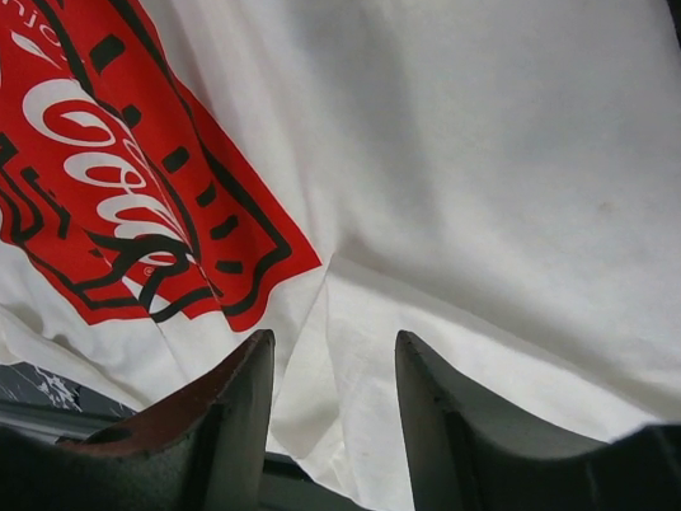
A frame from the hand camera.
Depth reading at point [507, 345]? A rough figure will do.
~19 cm
Depth reading at the red graphic near [80, 134]? A rough figure will do.
~24 cm
The cloth near [499, 160] is how far from the camera? A rough figure will do.
~17 cm
Taking point [661, 476] as the closer one, how much farther is point [587, 62]? A rough figure will do.
~11 cm
Of point [51, 122] and point [102, 367], which lies nearer to the camera?
Point [51, 122]
Which is closest to the camera between point [195, 388] and point [416, 79]?
Point [195, 388]
